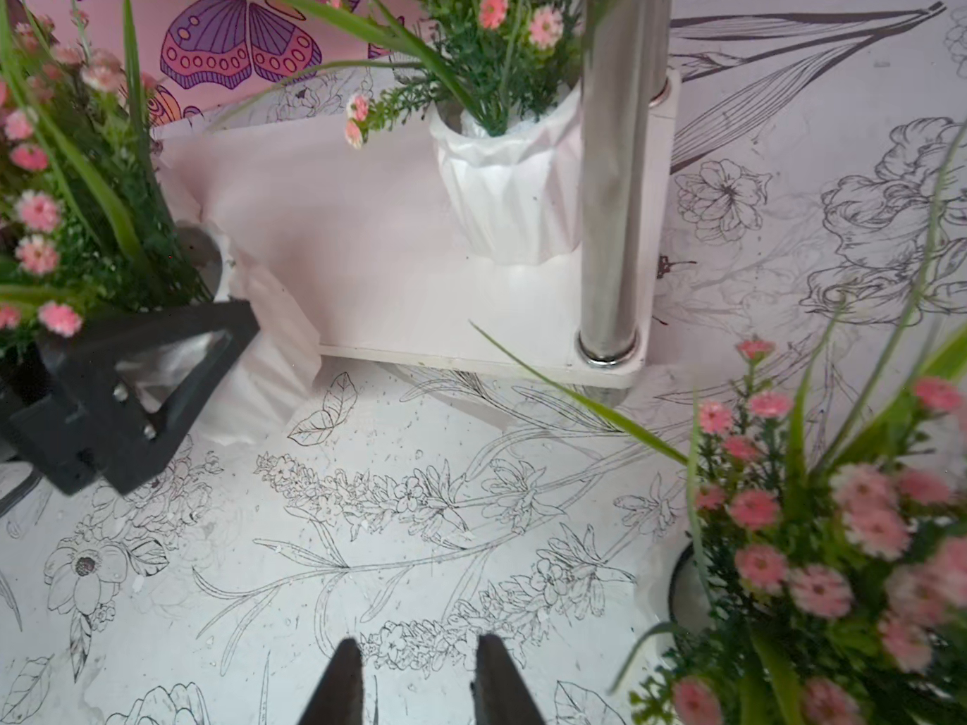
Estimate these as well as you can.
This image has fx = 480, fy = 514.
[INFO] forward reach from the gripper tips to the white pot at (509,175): 18.3 centimeters
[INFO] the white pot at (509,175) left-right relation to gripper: right
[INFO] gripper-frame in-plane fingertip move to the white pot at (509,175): right by 4.3 centimeters, up by 7.4 centimeters
